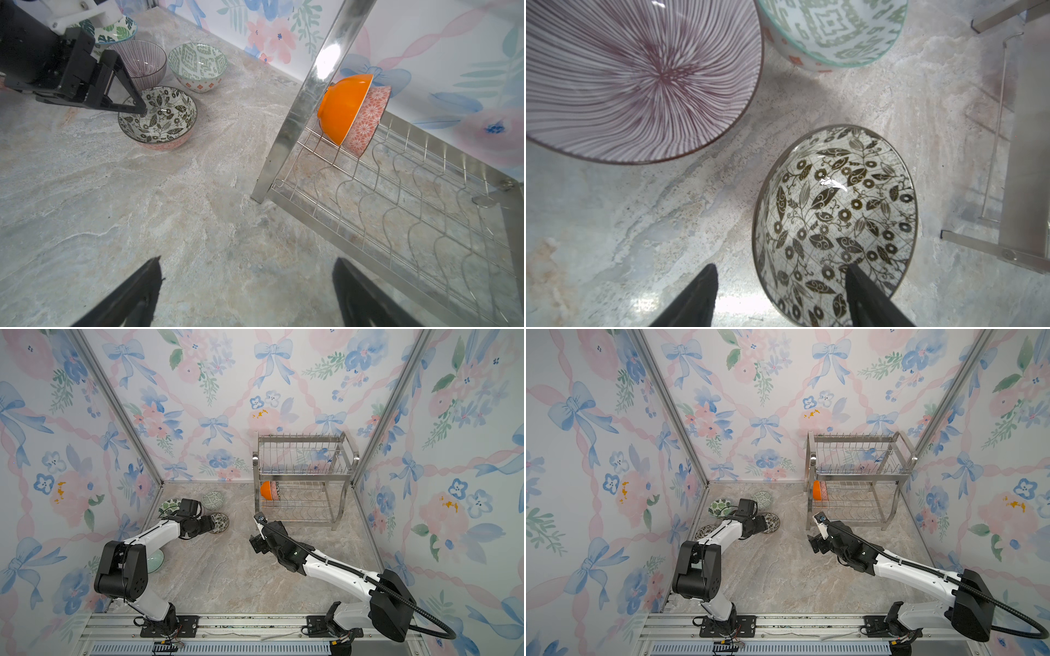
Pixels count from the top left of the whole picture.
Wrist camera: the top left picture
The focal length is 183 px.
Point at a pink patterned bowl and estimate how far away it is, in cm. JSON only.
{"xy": [366, 121], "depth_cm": 27.4}
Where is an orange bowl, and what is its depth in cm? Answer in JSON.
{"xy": [343, 108], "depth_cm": 28.4}
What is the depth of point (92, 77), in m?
0.197
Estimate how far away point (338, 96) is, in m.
0.292
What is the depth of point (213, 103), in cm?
40.1
